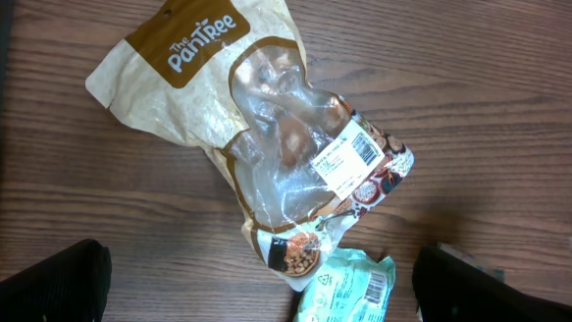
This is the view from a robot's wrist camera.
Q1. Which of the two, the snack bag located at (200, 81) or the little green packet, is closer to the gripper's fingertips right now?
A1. snack bag

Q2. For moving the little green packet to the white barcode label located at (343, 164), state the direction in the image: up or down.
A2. up

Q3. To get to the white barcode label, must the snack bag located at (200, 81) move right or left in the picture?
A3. right

